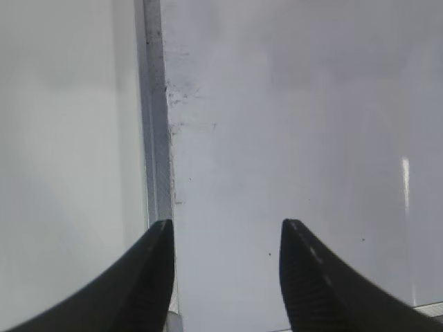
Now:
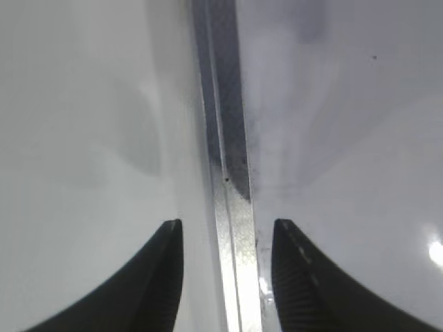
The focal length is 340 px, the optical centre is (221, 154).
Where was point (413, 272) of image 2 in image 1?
[278, 143]
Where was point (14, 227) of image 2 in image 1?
[1, 76]
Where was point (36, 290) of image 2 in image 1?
[7, 125]
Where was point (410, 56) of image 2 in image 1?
[261, 0]
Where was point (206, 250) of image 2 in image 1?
[134, 112]
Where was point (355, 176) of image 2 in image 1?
[233, 68]
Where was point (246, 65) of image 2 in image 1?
out of view
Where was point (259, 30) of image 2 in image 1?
out of view
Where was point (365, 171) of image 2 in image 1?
[239, 66]
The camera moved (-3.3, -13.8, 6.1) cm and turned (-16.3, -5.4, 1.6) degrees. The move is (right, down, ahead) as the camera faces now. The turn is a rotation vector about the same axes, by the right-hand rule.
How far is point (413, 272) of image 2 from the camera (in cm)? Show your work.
In image 1: (278, 143)
Lens distortion: small
Corrected for the turn = (278, 143) rotated by (16.3, 5.4, -1.6) degrees = (314, 39)
Parallax in y = 39 - 272 = -233 px
Pixels from centre = 39 - 154 = -115 px
Depth = (focal length * move down - pixels from centre * move ahead) / parallax = (340 * (-13.8) - (-115) * 6.1) / (-233) = (-4692 - (-701.5)) / (-233) = -3990.5 / (-233) = 17.1 cm
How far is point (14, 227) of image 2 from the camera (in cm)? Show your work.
In image 1: (1, 76)
Lens distortion: small
Corrected for the turn = (1, 76) rotated by (16.3, 5.4, -1.6) degrees = (20, -21)
Parallax in y = -21 - 227 = -248 px
Pixels from centre = -21 - 154 = -175 px
Depth = (focal length * move down - pixels from centre * move ahead) / parallax = (340 * (-13.8) - (-175) * 6.1) / (-248) = (-4692 - (-1067.5)) / (-248) = -3624.5 / (-248) = 14.6 cm
